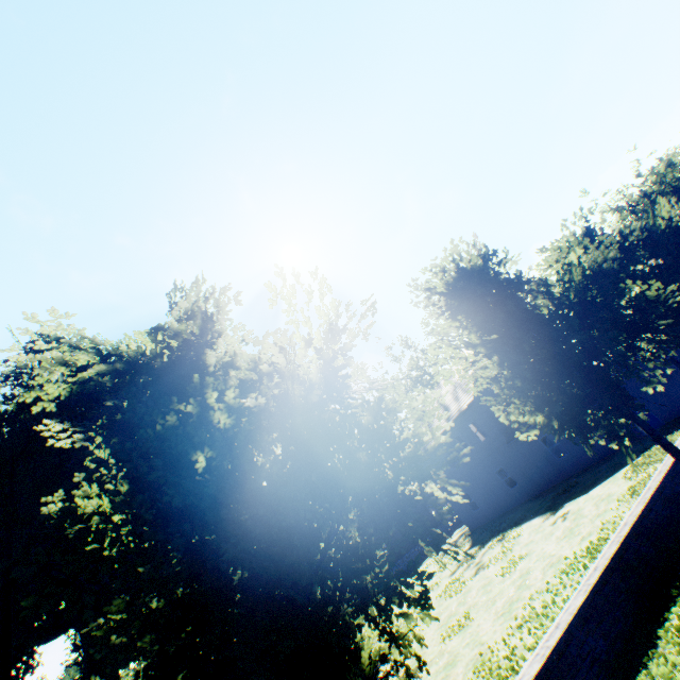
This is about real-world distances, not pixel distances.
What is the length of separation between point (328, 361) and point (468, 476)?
91.6 feet

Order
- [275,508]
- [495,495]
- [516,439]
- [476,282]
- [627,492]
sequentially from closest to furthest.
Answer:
[275,508] < [476,282] < [627,492] < [516,439] < [495,495]

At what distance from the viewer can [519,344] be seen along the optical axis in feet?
23.8

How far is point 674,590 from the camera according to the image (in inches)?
229

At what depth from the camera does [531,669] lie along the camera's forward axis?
5109mm

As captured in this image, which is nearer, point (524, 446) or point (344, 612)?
point (344, 612)

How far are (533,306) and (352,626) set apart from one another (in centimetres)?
647

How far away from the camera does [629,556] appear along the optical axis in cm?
668

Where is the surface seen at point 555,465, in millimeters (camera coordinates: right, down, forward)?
(13279, 7771, 20984)

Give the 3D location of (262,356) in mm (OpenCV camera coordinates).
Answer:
(-821, 175, 3623)

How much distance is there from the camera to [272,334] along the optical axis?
3.50 m

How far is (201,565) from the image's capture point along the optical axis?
335cm

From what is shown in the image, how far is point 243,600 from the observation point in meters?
3.45

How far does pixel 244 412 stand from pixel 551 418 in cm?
668

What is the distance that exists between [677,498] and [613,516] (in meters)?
3.27

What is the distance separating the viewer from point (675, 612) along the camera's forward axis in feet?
18.0

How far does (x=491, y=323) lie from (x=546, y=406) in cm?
213

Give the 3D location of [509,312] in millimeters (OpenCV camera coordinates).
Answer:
(3851, -616, 7727)

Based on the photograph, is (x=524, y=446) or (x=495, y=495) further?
(x=495, y=495)

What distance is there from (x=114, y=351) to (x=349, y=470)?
3.46 meters

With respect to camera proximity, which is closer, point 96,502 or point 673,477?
point 96,502

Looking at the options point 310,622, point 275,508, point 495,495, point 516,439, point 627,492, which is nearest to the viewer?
point 275,508

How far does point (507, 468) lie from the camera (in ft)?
78.5
